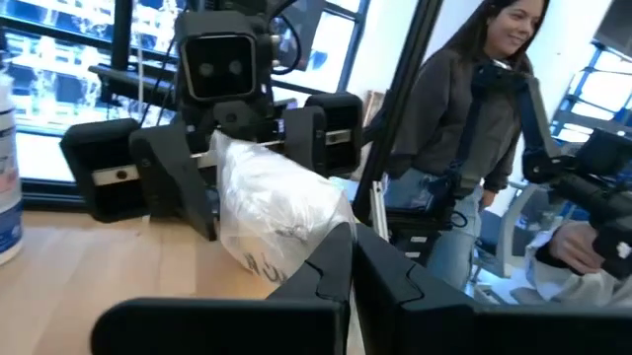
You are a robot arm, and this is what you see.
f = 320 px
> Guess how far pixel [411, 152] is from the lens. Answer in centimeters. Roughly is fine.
83cm
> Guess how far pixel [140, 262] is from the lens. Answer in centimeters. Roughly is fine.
43cm
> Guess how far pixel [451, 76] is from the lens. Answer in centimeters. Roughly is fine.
79cm
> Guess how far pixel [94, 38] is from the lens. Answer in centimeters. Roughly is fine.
250cm
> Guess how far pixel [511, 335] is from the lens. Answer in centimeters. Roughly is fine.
4cm
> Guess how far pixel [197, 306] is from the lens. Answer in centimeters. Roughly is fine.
4cm
